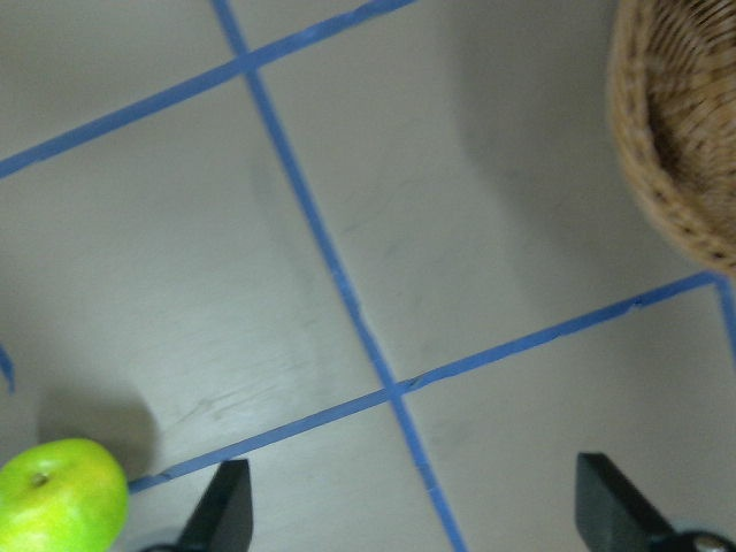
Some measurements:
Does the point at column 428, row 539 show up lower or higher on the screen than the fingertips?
The point at column 428, row 539 is lower in the frame.
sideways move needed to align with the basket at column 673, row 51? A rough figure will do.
Should be 17 centimeters right.
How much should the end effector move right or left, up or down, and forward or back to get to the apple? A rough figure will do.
21 centimeters left, 9 centimeters down and 16 centimeters forward.
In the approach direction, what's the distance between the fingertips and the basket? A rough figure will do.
Approximately 18 centimeters.
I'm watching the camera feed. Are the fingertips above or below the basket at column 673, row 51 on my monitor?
The fingertips appear below the basket at column 673, row 51 in the 2D image.
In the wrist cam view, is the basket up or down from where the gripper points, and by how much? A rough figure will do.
Jog 17 centimeters up.
